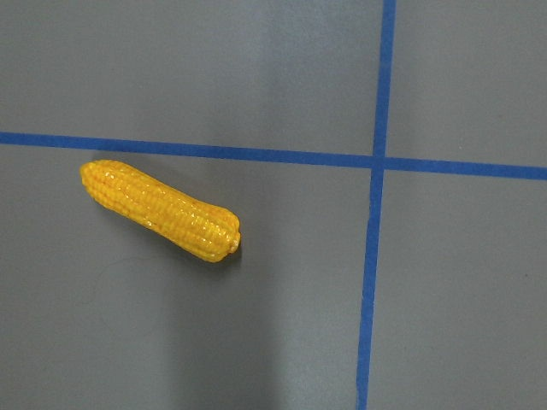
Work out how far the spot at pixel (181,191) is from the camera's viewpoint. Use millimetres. 341 mm
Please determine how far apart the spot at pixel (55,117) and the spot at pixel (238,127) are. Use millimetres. 164 mm
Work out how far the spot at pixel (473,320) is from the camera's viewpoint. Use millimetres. 322 mm
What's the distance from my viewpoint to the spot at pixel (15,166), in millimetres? 352 mm
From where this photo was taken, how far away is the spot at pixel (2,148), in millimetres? 353 mm
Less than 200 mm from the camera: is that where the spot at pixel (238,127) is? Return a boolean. false
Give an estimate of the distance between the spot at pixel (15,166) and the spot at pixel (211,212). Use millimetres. 191 mm
